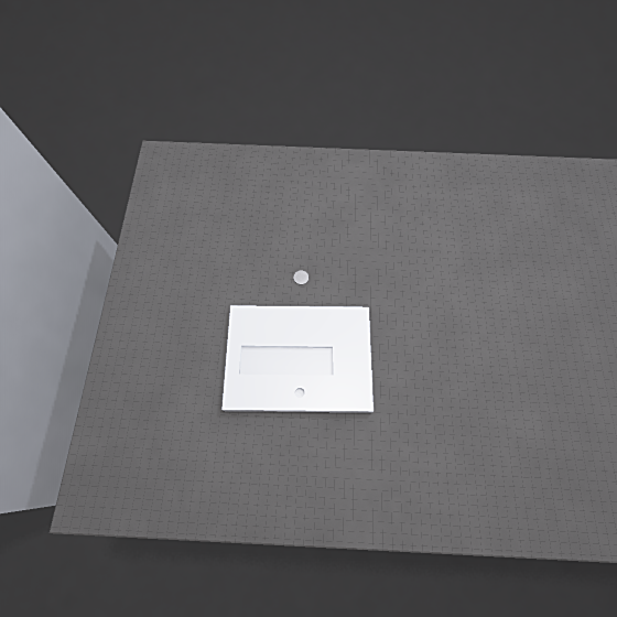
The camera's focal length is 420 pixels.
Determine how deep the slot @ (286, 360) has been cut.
0.008 metres
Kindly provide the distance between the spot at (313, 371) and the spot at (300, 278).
0.145 metres
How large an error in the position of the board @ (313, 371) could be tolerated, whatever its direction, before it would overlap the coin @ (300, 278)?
0.041 metres
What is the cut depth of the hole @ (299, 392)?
0.010 metres
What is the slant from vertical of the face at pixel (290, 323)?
90 deg
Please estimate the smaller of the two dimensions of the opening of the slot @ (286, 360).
0.040 metres
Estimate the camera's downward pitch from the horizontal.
69 deg
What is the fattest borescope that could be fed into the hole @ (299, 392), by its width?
0.013 metres
